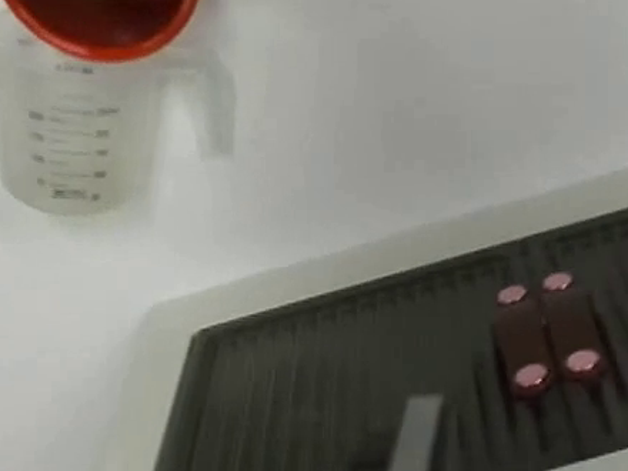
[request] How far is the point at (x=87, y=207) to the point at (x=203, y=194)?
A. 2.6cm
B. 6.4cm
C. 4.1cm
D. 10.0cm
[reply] B
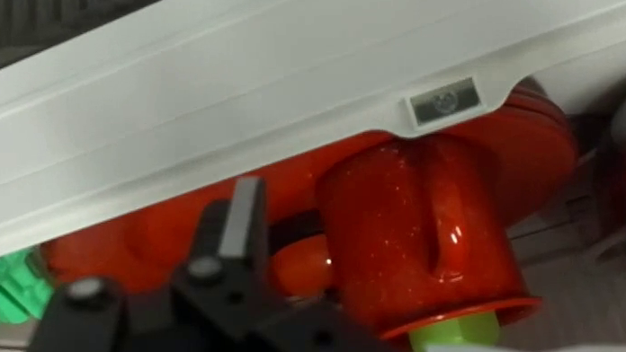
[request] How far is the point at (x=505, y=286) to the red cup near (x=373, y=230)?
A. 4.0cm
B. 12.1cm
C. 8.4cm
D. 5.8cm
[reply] D
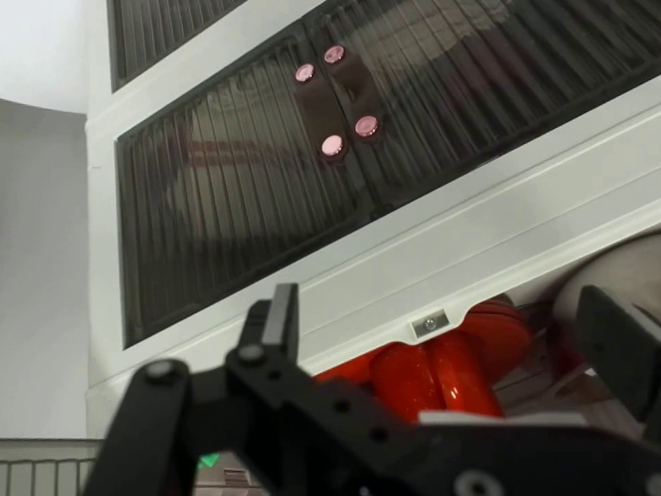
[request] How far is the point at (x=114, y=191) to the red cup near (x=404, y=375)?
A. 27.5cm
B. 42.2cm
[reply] A
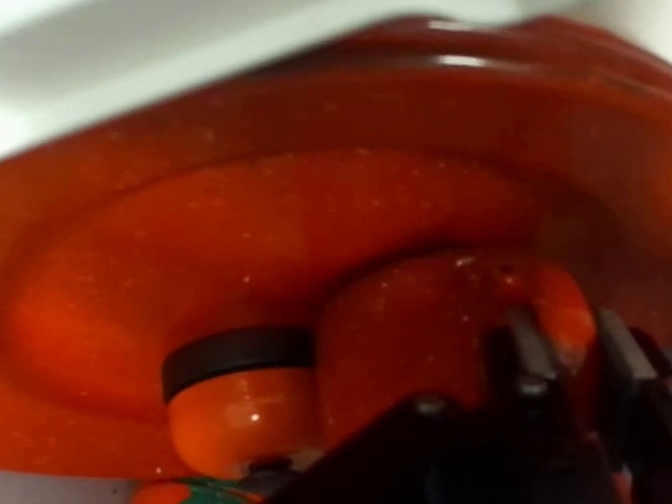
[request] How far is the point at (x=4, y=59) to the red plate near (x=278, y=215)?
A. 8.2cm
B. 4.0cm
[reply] A
